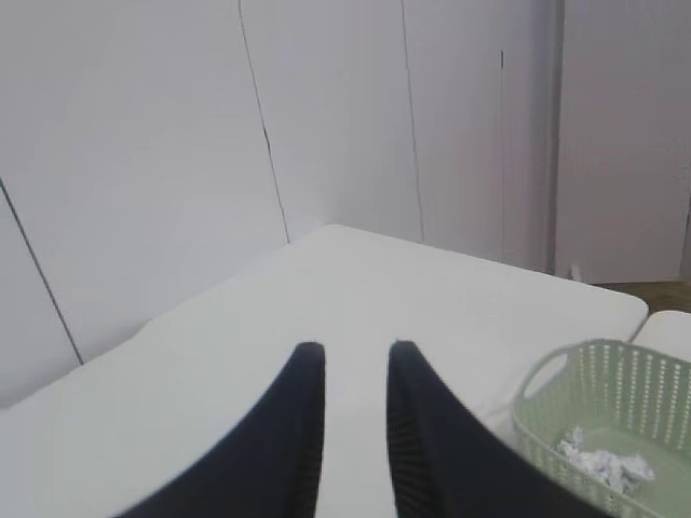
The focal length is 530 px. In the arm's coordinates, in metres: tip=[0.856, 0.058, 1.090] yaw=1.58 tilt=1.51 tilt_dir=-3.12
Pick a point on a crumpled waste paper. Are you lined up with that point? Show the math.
Crumpled waste paper: pixel (605, 467)
Going straight down, the gripper lands: below the picture
Offset right in the picture ≈ 0.163 m
Offset up in the picture ≈ 0.206 m
Picture right, in the arm's axes = (cos(yaw), sin(yaw)) = (cos(1.58), sin(1.58)) = (-0.009, 1.000)
Picture up, in the arm's axes = (-sin(yaw), cos(yaw)) = (-1.000, -0.009)
Move = offset right * picture right + offset up * picture up = 0.163 * (-0.009, 1.000) + 0.206 * (-1.000, -0.009) = (-0.207, 0.161) m
Target = tip + move = (0.856, 0.058) + (-0.207, 0.161) = (0.649, 0.219) m
Distance to move = sqrt((-0.207)^2 + 0.161^2) = 0.262 m
Lined up (within 0.02 m)? 0.262 >= 0.02, so no
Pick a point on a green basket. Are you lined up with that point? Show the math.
Green basket: pixel (551, 426)
Going straight down, the gripper lands: below the picture
Offset right in the picture ≈ 0.144 m
Offset up in the picture ≈ 0.269 m
Picture right, in the arm's axes = (cos(yaw), sin(yaw)) = (cos(1.58), sin(1.58)) = (-0.009, 1.000)
Picture up, in the arm's axes = (-sin(yaw), cos(yaw)) = (-1.000, -0.009)
Move = offset right * picture right + offset up * picture up = 0.144 * (-0.009, 1.000) + 0.269 * (-1.000, -0.009) = (-0.270, 0.142) m
Target = tip + move = (0.856, 0.058) + (-0.270, 0.142) = (0.586, 0.200) m
Distance to move = sqrt((-0.270)^2 + 0.142^2) = 0.305 m
Lined up (within 0.02 m)? 0.305 >= 0.02, so no
